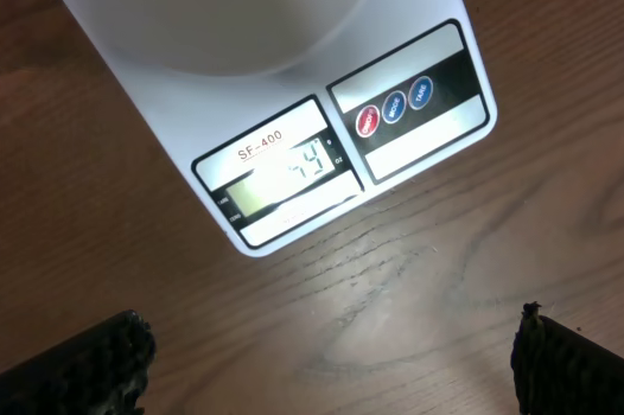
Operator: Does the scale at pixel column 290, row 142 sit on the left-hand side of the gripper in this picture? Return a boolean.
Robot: True
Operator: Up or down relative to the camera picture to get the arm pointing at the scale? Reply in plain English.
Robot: Needs to go up.
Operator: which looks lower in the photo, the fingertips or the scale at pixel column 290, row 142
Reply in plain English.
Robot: In the photo, the fingertips appear lower than the scale at pixel column 290, row 142.
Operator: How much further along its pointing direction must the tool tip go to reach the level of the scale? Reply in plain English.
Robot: About 106 millimeters.
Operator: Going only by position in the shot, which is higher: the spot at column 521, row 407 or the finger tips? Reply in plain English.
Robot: The finger tips are higher in the shot.
